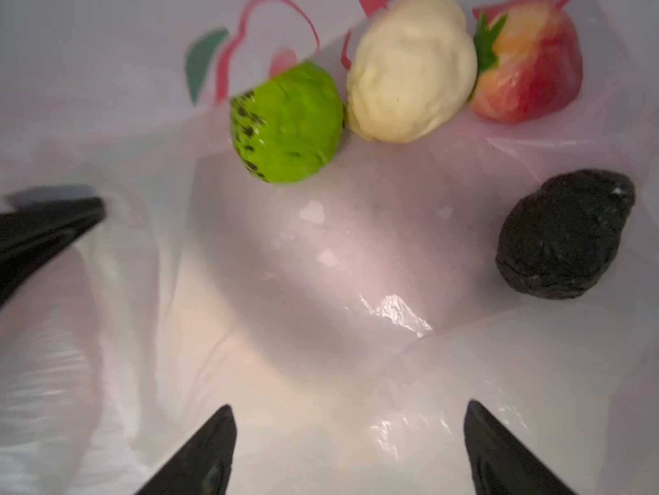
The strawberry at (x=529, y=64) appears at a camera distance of 15.1 centimetres.
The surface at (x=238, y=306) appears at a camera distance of 23.2 centimetres.
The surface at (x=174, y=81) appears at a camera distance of 24.3 centimetres.
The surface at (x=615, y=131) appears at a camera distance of 18.1 centimetres.
